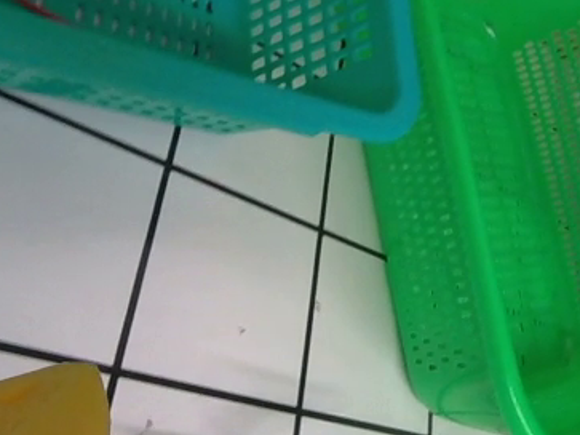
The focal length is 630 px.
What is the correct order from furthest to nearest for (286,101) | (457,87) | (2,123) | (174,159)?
(457,87) > (174,159) > (2,123) > (286,101)

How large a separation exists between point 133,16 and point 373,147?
0.161 metres

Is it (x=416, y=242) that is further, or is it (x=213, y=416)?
(x=416, y=242)

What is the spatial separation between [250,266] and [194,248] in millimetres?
33

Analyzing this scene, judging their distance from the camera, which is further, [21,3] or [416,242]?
[416,242]

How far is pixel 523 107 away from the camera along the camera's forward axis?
52.8 cm

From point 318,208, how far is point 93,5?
0.163 m

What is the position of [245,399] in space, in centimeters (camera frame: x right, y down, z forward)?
(-2.1, 8.7, 31.5)

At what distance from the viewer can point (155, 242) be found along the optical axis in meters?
0.306

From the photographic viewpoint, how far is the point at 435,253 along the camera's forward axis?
1.123 feet

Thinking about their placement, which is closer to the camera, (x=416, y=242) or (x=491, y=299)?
(x=491, y=299)

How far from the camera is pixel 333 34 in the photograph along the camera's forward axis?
314 millimetres

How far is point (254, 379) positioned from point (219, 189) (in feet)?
0.319

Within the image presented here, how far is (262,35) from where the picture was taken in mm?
346

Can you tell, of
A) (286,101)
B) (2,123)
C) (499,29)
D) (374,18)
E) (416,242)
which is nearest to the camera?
(286,101)

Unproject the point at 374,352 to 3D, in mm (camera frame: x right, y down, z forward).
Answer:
(50, 78, 373)

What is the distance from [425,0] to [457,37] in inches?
8.04

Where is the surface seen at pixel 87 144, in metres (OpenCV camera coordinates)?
(-0.093, -0.034, 0.297)

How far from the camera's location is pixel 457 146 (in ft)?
1.006

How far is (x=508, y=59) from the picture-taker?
0.536 metres

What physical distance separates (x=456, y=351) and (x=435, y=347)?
0.017 meters

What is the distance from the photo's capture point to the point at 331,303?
36.2 centimetres

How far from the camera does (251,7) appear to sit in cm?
35.6
